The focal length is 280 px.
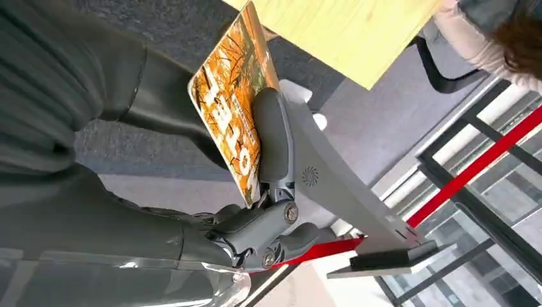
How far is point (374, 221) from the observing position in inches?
41.43

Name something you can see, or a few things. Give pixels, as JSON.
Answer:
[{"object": "orange card", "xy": [233, 109]}]

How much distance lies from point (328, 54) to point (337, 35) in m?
0.03

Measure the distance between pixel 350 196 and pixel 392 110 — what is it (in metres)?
1.45

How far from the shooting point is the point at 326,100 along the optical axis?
5.781 ft

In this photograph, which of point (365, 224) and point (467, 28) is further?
point (365, 224)

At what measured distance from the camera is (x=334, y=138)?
2.15m

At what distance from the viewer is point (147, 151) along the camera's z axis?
139.5 centimetres

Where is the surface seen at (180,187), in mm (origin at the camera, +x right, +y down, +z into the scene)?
(-559, 199, 1701)

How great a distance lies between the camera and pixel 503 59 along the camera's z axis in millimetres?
724

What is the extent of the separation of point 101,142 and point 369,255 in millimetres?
1225

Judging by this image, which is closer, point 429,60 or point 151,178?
point 429,60

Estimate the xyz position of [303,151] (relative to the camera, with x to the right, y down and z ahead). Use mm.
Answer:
(150, -17, 1301)

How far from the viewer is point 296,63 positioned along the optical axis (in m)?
1.43

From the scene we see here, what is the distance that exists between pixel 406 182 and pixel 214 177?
2656 millimetres

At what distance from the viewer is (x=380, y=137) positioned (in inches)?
99.64

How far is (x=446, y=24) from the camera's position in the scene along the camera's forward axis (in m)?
0.72

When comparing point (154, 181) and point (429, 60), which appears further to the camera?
point (154, 181)
